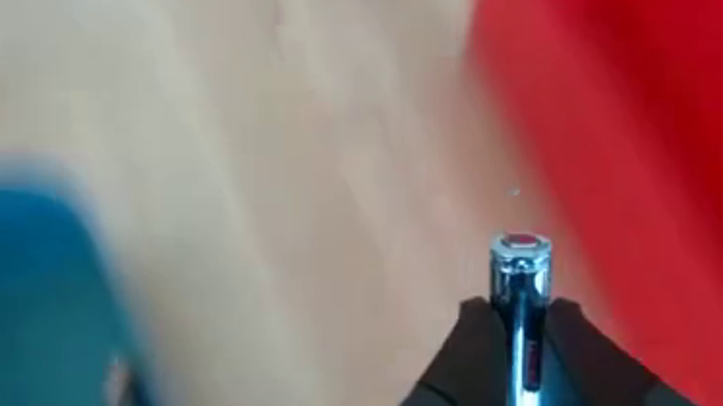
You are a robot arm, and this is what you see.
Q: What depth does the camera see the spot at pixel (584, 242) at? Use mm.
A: 289 mm
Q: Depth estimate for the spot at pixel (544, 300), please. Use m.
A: 0.095 m
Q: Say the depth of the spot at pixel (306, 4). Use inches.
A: 13.7 in
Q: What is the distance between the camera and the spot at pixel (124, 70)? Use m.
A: 0.326 m
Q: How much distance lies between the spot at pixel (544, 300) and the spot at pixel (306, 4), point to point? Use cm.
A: 28.7 cm
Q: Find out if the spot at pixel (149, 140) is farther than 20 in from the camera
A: no
